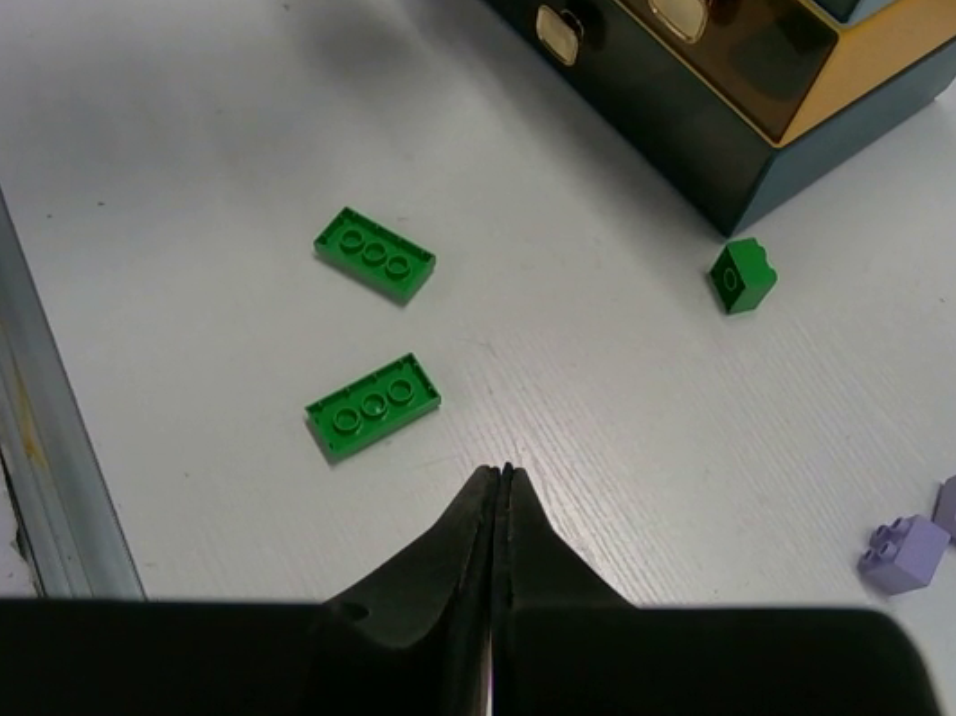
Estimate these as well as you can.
Q: how long the green lego at column 396, row 394 in real life
Report lengths in mm. Roughly is fine.
A: 64 mm
Q: 20 mm of clearance, enough for the lavender lego at column 904, row 549?
A: nope
